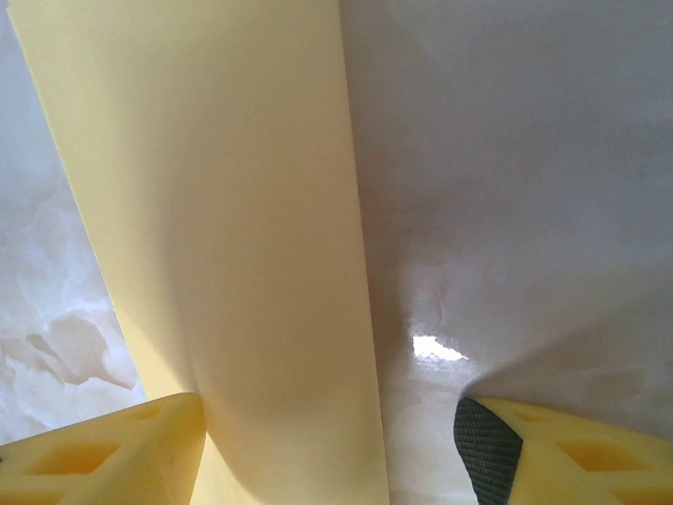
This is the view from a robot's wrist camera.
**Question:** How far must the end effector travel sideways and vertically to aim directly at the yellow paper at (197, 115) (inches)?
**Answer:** 1.1 in to the left and 2.4 in up

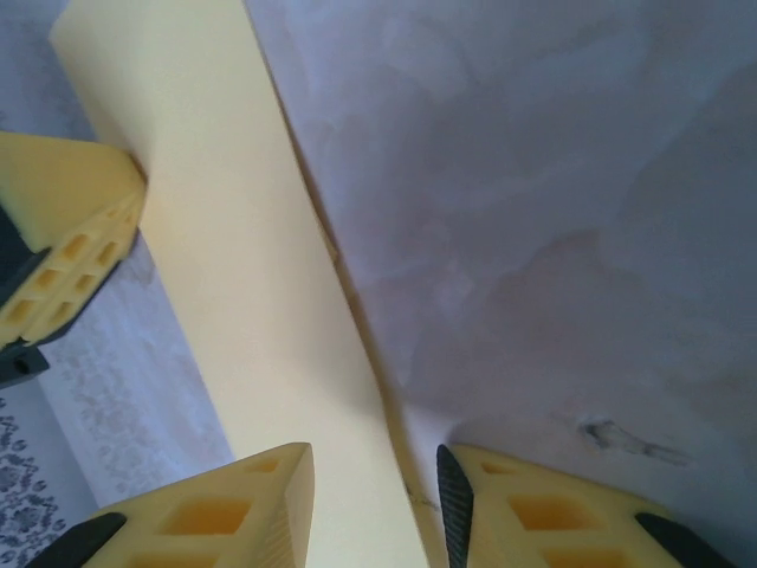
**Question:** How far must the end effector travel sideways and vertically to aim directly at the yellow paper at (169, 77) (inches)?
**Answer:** 2.1 in to the left and 2.8 in up

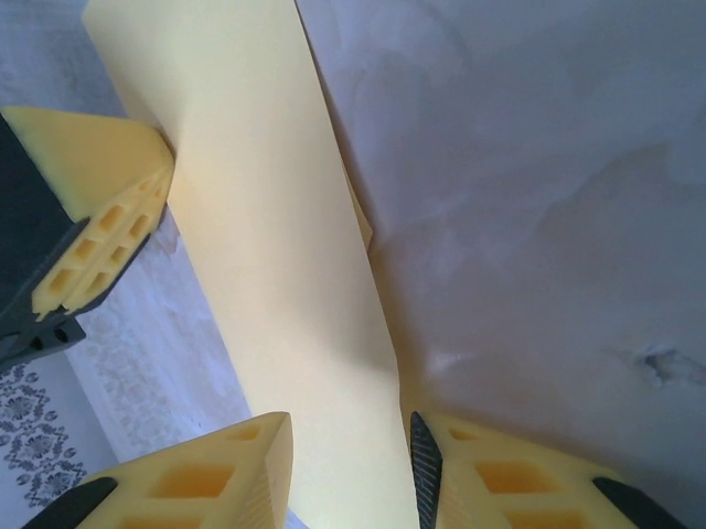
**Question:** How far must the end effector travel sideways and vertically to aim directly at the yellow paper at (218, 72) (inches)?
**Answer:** 1.3 in to the left and 2.8 in up

